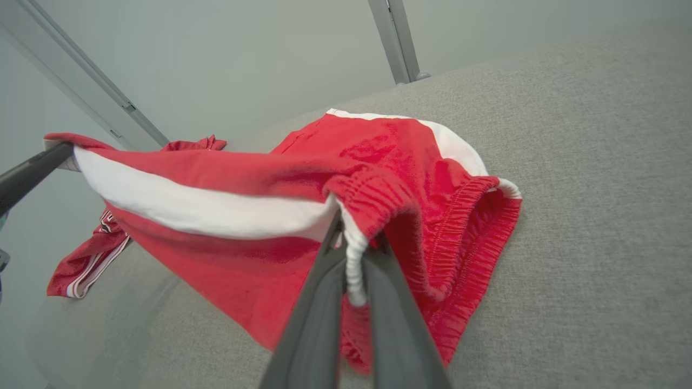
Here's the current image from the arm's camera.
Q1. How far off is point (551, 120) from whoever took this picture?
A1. 217 mm

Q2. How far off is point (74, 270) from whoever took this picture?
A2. 373 mm

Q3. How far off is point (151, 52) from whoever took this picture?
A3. 782 mm

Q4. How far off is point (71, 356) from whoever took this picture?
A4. 301 mm

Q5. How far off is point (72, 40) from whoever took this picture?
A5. 797 mm

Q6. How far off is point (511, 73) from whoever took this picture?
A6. 295 mm

